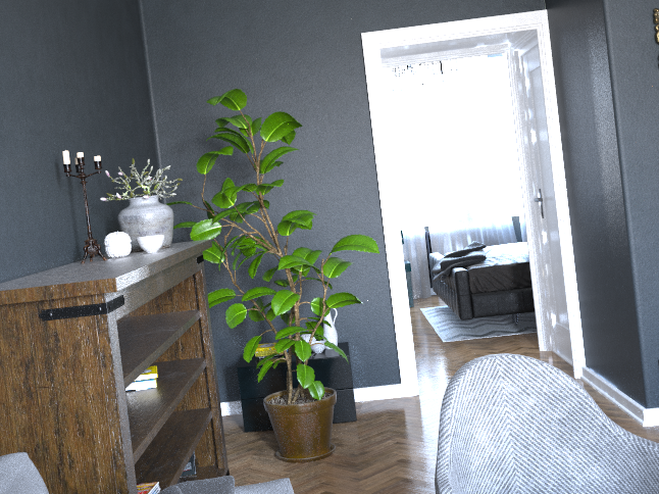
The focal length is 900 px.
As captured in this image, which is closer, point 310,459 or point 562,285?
point 310,459

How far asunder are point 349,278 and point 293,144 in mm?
909

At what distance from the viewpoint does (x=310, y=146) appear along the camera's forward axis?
5.65 m

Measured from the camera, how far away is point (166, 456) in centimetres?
357

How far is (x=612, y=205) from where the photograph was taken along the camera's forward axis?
15.5 ft

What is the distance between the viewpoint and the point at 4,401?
8.23ft

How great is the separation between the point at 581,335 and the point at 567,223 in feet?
2.29

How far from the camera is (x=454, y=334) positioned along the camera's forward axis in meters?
7.73

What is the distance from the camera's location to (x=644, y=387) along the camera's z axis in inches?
181

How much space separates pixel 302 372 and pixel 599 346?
1899 millimetres

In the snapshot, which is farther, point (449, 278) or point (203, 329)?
point (449, 278)

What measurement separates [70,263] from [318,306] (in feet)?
5.08

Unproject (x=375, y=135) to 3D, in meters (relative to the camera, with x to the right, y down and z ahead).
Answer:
(0.29, -0.69, 5.60)

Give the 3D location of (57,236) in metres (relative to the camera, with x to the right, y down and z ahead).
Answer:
(-1.06, -0.04, 3.47)

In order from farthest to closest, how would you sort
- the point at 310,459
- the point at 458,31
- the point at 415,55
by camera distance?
the point at 415,55
the point at 458,31
the point at 310,459

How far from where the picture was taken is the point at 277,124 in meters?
4.47

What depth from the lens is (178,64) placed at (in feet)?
18.4

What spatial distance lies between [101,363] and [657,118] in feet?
10.3

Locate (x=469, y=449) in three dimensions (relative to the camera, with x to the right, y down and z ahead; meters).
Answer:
(0.38, 0.55, 2.52)

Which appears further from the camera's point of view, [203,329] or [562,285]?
[562,285]

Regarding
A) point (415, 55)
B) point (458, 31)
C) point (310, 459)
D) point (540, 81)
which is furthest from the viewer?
point (415, 55)

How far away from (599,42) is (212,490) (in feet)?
11.0

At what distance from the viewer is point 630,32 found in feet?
14.7
